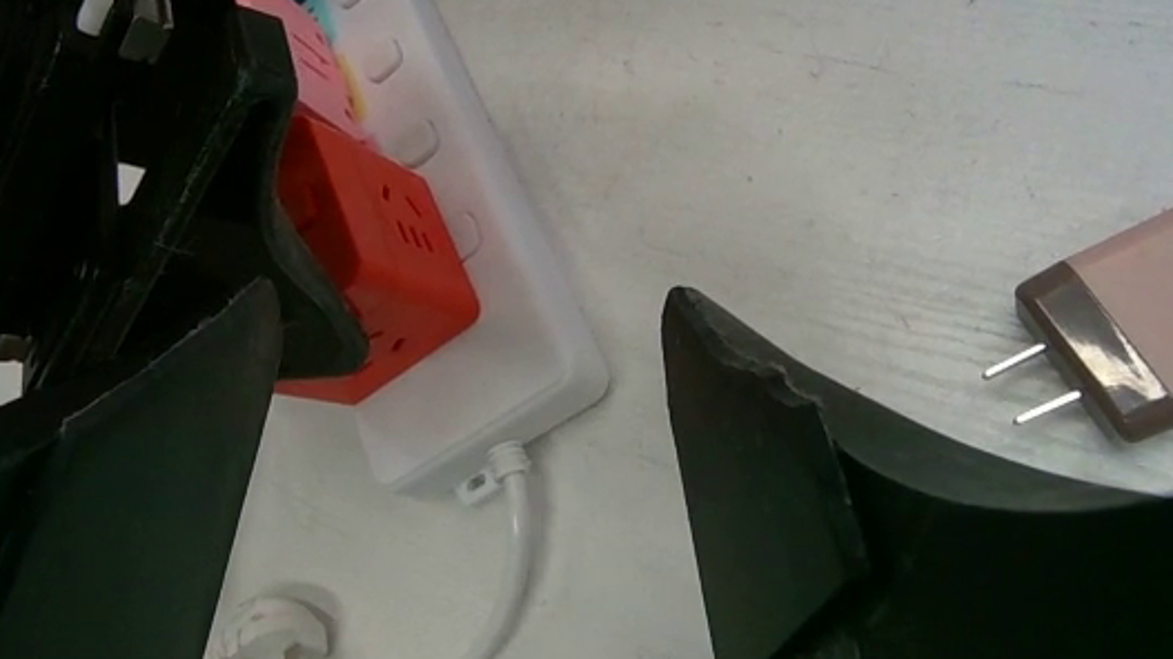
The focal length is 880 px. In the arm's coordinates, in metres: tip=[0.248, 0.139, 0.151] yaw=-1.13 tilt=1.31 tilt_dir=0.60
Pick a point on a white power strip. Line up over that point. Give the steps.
White power strip: at (508, 381)
Where the gripper would land: (717, 410)
Offset right in the picture ≈ -0.053 m
Offset up in the picture ≈ 0.009 m
Picture right, in the arm's axes = (cos(yaw), sin(yaw)) = (cos(-1.13), sin(-1.13)) = (0.427, -0.904)
Picture up, in the arm's axes = (-sin(yaw), cos(yaw)) = (0.904, 0.427)
Move = offset right × picture right + offset up × picture up = -0.053 × (0.427, -0.904) + 0.009 × (0.904, 0.427) = (-0.014, 0.052) m
Goal = tip + move = (0.248, 0.139) + (-0.014, 0.052) = (0.234, 0.191) m
Distance to move = √((-0.014)² + 0.052²) = 0.054 m
Lined up already (within 0.02 m)? 0.054 ≥ 0.02, so no
